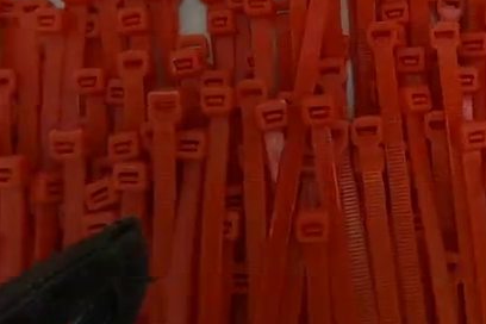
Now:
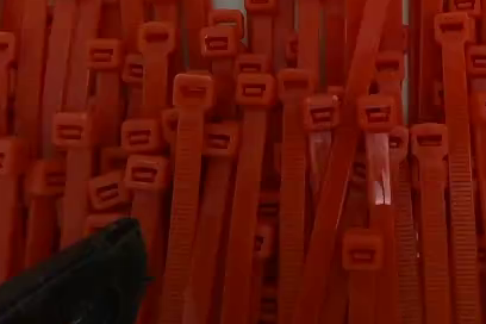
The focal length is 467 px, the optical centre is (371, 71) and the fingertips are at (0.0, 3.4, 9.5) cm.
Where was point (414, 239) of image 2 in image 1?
[359, 215]
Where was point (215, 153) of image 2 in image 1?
[187, 155]
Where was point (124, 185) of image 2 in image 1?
[113, 188]
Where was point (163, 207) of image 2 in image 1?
[147, 205]
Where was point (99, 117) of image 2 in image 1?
[89, 133]
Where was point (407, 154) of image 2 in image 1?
[349, 143]
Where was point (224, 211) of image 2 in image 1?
[197, 204]
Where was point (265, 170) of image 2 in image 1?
[230, 167]
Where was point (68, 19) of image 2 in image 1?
[58, 54]
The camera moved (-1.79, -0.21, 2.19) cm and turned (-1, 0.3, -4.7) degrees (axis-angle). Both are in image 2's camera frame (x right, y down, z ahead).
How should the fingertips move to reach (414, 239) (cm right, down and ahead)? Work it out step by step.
In image 1: (359, 215)
Lens distortion: small
Corrected for the turn = (359, 215) rotated by (1, -0.3, 4.7) degrees = (345, 205)
Shift in x = 345 - 414 = -69 px
Pixels from centre = 345 - 371 = -26 px
Depth = (focal length × move right - pixels from centre × move ahead) / shift = (467 × (-1.79) - (-26) × 2.19) / (-69) = (-835.93 - (-56.94)) / (-69) = -778.99 / (-69) = 11.3 cm
Right of the camera = (x - centre x) × depth / focal length = (414 - 371) × 11.3 / 467 = 1.0 cm
Down from the camera = (y - centre y) × depth / focal length = (239 - 71) × 11.3 / 467 = 4.1 cm
Offset = (right, down, depth) - fingertips = (1.0, 4.1, 11.3) - (0.0, 3.4, 9.5) = (1.0, 0.7, 1.8) cm
Between the fingers? maybe
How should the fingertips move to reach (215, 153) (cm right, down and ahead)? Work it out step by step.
In image 1: (187, 155)
Lens distortion: small
Corrected for the turn = (187, 155) rotated by (1, -0.3, 4.7) degrees = (179, 131)
Shift in x = 179 - 215 = -36 px
Pixels from centre = 179 - 371 = -192 px
Depth = (focal length × move right - pixels from centre × move ahead) / shift = (467 × (-1.79) - (-192) × 2.19) / (-36) = (-835.93 - (-420.48)) / (-36) = -415.45 / (-36) = 11.5 cm
Right of the camera = (x - centre x) × depth / focal length = (215 - 371) × 11.5 / 467 = -3.8 cm
Down from the camera = (y - centre y) × depth / focal length = (153 - 71) × 11.5 / 467 = 2.0 cm
Offset = (right, down, depth) - fingertips = (-3.8, 2.0, 11.5) - (0.0, 3.4, 9.5) = (-3.8, -1.4, 2.0) cm
Between the fingers? no
